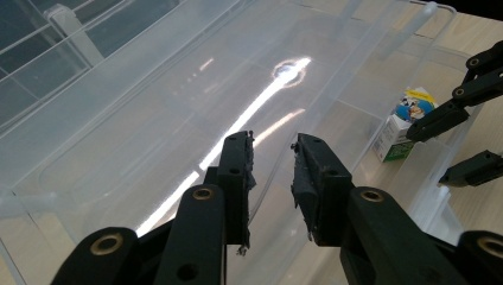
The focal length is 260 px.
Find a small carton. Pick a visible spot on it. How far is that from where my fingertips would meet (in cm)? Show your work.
Where the fingertips would meet: pixel (273, 159), depth ≈ 11.4 cm
Small carton: pixel (416, 105), depth ≈ 24.7 cm
Forward = object depth - fingertip depth = 24.7 - 11.4 = 13.3 cm
Right of the fingertips ≈ 15.0 cm
Down from the fingertips ≈ -4.4 cm
Total distance = √(forward² + right² + down²) = √(13.3² + 15.0² + (-4.4)²) = 20.5 cm
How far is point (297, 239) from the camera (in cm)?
26.2
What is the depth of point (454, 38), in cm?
38.4
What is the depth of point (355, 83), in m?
0.364
